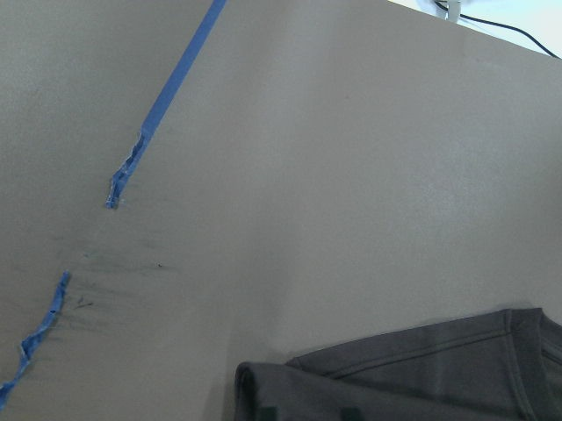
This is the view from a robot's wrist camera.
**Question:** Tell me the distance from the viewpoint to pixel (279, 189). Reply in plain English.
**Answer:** I'd say 270 millimetres.

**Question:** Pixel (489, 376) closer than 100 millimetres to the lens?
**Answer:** No

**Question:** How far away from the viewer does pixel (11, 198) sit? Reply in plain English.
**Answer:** I'd estimate 245 millimetres.

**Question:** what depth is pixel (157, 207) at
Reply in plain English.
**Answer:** That's 255 millimetres.

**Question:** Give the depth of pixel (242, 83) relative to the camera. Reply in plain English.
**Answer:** 300 millimetres.

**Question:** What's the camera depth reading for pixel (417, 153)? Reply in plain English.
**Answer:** Close to 295 millimetres.

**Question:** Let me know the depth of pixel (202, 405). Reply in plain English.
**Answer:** 215 millimetres from the camera.

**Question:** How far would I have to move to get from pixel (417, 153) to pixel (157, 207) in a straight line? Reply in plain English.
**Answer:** Roughly 184 millimetres.

